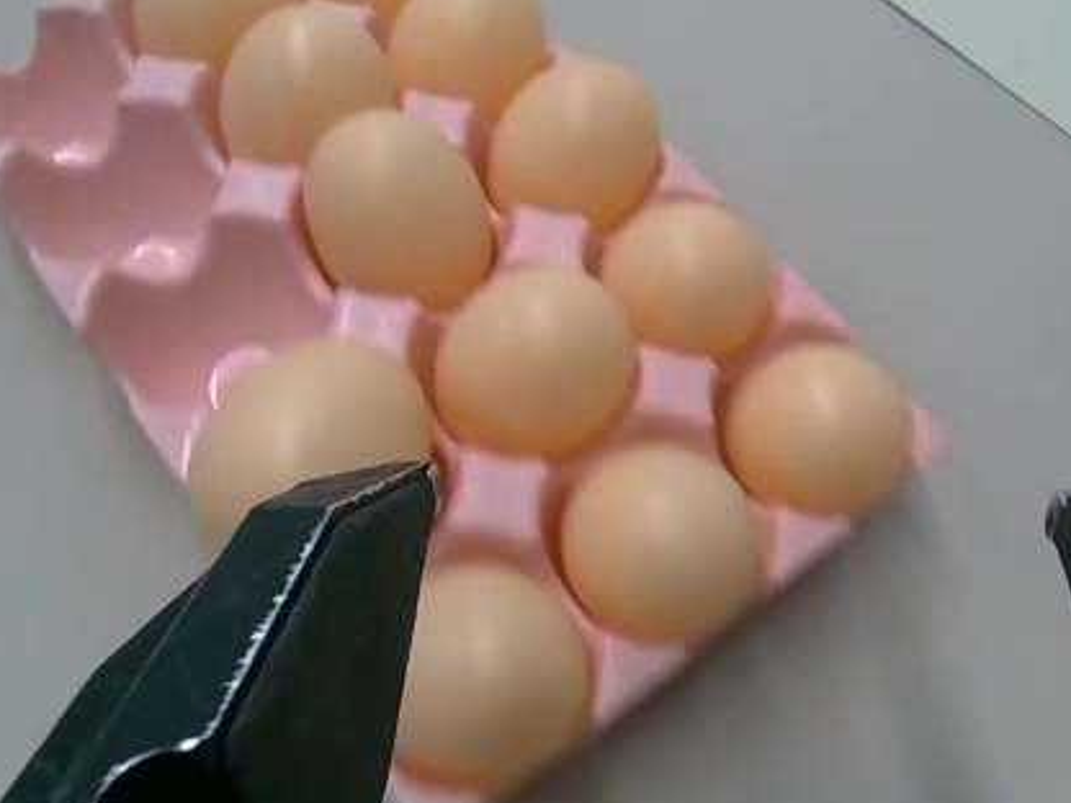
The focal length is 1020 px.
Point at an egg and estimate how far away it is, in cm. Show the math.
Location: (549, 153)
Edges: (498, 122), (660, 156)
Size in pixels = √((660 - 498)² + (156 - 122)²) = 166 px
True size ≈ 4.0 cm
Depth = focal length · true size / size in pixels = 1020 · 4.0 / 166 = 24.6 cm
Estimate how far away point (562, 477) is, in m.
0.210
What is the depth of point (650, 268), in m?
0.223
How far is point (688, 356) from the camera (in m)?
0.225
